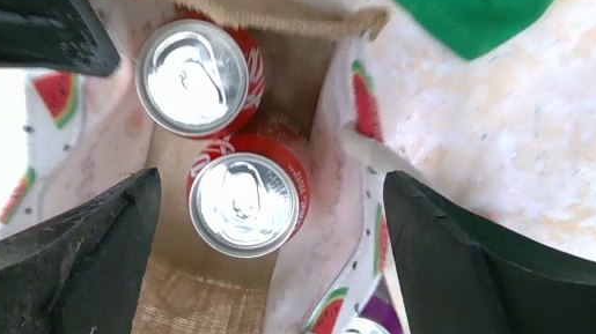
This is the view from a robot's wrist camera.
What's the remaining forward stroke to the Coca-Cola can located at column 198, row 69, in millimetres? 73
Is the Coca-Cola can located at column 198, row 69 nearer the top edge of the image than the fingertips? yes
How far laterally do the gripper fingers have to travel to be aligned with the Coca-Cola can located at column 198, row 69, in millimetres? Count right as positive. -36
